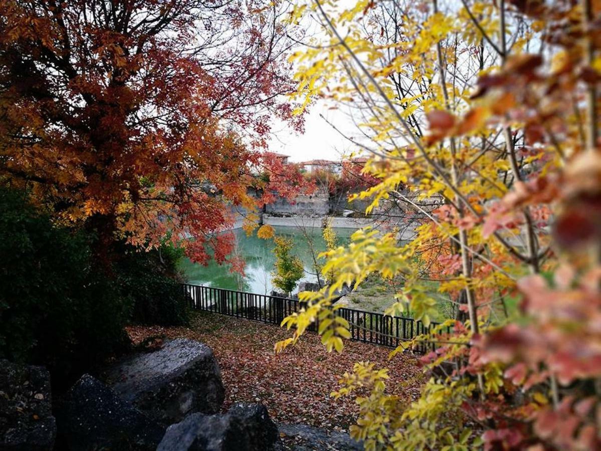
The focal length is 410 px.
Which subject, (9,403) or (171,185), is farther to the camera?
(171,185)

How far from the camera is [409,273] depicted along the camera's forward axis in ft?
8.18

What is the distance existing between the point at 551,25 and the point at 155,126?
564cm

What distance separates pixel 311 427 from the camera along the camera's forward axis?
541 cm

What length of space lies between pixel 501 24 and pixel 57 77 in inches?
253

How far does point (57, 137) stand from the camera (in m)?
5.80

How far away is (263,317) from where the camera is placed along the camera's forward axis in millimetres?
12289

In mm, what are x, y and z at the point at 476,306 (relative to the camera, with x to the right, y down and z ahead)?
(983, 453, 2309)

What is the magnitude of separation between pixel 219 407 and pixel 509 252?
16.5 feet

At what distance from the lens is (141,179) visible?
29.7 feet

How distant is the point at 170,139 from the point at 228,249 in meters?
3.29

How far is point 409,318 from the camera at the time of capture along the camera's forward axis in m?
8.88

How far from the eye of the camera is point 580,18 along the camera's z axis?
1.23 metres

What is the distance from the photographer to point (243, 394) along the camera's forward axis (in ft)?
21.6

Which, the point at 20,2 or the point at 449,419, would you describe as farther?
the point at 20,2

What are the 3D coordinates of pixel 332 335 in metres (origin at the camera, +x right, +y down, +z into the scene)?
(0.14, 0.49, 1.84)

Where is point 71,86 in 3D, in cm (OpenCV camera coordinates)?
(-316, -191, 569)

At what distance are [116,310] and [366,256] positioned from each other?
563 centimetres

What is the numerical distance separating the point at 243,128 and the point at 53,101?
3017 millimetres

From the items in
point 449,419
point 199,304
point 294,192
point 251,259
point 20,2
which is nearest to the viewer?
point 449,419

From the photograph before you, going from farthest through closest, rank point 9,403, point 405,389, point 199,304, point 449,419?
point 199,304 → point 405,389 → point 9,403 → point 449,419

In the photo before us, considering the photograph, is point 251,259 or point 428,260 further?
point 251,259

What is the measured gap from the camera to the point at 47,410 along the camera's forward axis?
4.13 m
